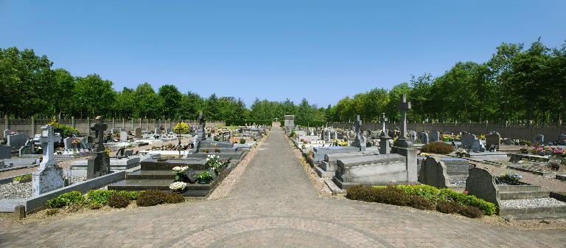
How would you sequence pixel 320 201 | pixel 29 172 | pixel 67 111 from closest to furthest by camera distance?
pixel 320 201
pixel 29 172
pixel 67 111

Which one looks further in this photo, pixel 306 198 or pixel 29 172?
pixel 29 172

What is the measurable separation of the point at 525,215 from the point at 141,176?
13.9 meters

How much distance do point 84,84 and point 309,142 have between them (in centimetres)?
5528

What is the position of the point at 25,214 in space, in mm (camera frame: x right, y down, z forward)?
(-7492, 2626, 8570)

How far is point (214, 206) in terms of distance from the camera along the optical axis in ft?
31.3

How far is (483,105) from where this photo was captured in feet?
196

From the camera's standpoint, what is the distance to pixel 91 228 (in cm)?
749

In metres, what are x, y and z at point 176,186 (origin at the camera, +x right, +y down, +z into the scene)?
(-3.98, 2.33, 11.01)

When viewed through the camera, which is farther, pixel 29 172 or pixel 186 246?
pixel 29 172

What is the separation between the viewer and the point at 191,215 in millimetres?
8492

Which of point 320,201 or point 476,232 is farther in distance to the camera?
point 320,201

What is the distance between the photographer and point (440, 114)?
70.1 meters

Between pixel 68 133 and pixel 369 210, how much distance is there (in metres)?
33.1

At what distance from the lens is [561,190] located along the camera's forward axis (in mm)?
12555

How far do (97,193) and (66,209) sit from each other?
0.94 metres

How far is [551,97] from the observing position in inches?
1634

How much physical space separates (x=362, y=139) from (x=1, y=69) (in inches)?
1908

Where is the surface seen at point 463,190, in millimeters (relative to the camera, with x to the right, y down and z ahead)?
(6908, 2547, 11250)

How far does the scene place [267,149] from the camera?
2964 cm

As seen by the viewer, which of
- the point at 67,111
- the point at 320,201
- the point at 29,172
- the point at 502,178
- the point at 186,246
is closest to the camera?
the point at 186,246

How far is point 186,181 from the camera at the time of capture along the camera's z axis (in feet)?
39.4

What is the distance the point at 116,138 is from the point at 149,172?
2817 centimetres
